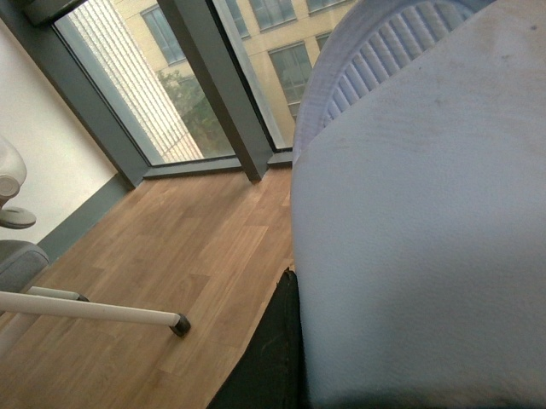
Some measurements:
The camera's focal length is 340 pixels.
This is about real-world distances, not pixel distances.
1. Between the spot at pixel [432, 290] and the spot at pixel [383, 34], how far is it?
0.075 m
2. Find the depth of the spot at pixel [206, 244].
1.217 m
3. the depth at the spot at pixel [452, 267]?
0.064 m
4. For this image, determine the depth of the spot at pixel [226, 200].
1.427 m
